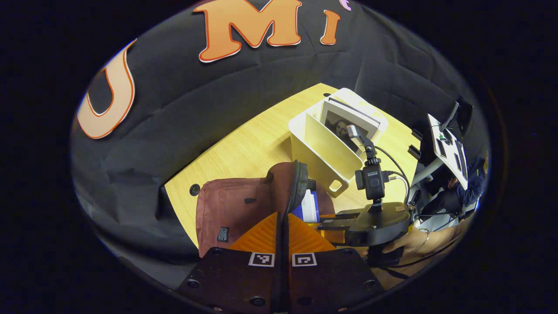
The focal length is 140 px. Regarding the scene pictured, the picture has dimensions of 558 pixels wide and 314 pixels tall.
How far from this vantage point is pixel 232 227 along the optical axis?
292mm

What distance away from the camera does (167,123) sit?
0.30 meters

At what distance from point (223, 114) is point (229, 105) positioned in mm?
43

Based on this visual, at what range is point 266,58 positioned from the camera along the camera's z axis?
0.35 meters

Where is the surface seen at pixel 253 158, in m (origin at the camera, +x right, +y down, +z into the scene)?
(-0.094, -0.004, 0.516)

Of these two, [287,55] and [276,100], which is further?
[276,100]

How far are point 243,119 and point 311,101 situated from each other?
0.38 meters

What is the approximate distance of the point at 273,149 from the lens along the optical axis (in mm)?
531

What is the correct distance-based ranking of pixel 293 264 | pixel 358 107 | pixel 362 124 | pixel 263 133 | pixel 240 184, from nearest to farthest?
pixel 293 264, pixel 362 124, pixel 240 184, pixel 358 107, pixel 263 133

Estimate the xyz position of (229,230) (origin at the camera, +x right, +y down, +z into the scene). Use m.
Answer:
(-0.118, 0.196, 0.287)

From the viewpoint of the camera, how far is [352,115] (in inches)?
11.62

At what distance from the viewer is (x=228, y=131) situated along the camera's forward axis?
565 mm

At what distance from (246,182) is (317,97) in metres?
0.65

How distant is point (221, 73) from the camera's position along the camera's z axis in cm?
31.3

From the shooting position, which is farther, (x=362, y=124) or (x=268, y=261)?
(x=362, y=124)

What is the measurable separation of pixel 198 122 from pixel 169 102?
0.14 meters

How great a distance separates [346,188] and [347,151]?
0.11 meters

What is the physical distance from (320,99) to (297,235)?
0.78 meters

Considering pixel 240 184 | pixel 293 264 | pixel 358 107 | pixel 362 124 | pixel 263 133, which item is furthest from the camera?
pixel 263 133

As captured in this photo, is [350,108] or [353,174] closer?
[350,108]

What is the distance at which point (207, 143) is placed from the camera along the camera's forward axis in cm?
51.2

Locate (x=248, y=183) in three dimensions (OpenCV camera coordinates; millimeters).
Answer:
(-78, 70, 355)

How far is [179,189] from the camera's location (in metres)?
0.47
